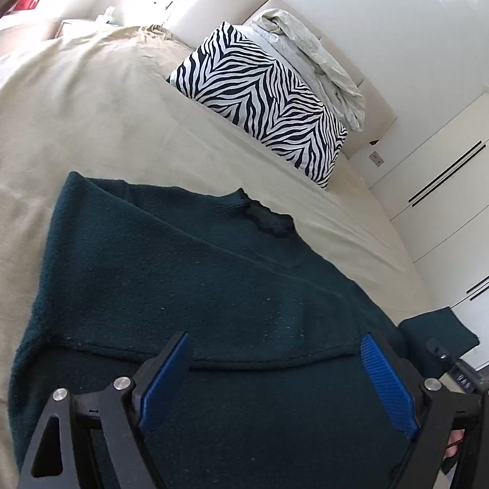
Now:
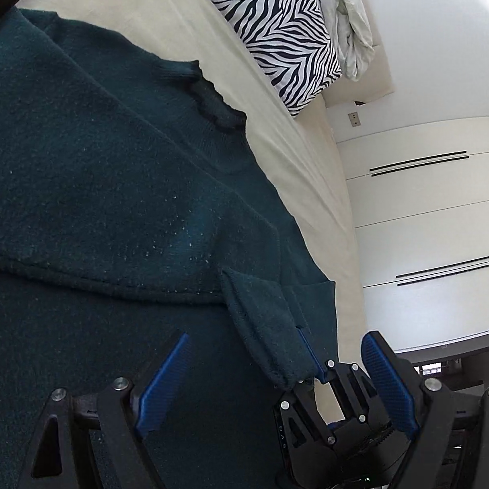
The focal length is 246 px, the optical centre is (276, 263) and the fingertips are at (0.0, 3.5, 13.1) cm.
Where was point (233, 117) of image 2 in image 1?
[282, 222]
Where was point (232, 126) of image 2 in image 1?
[285, 230]
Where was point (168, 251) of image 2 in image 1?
[276, 335]
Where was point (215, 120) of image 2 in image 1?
[272, 231]
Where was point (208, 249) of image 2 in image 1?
[301, 327]
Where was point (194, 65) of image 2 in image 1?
[241, 193]
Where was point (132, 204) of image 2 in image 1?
[245, 311]
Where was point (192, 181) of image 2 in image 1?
[276, 284]
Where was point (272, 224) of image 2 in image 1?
[339, 293]
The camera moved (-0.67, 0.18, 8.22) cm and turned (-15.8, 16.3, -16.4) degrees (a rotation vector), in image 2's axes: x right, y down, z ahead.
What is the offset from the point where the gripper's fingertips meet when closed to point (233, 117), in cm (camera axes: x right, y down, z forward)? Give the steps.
Match in image 1: (282, 222)
Lens distortion: too large to triangulate
Estimated depth: about 22.8 cm
Right of the camera: about -4.7 cm
Down from the camera: about -15.7 cm
Offset = (right, down, depth) - fingertips = (-4.7, -15.7, 22.8) - (0.0, 3.5, 13.1) = (-4.7, -19.2, 9.7) cm
Between the fingers? no
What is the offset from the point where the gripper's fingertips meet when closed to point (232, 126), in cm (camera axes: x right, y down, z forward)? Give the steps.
Match in image 1: (285, 230)
Lens distortion: too large to triangulate
Estimated depth: about 23.1 cm
Right of the camera: about -4.8 cm
Down from the camera: about -14.6 cm
Offset = (right, down, depth) - fingertips = (-4.8, -14.6, 23.1) - (0.0, 3.5, 13.1) = (-4.8, -18.1, 10.0) cm
Between the fingers? no
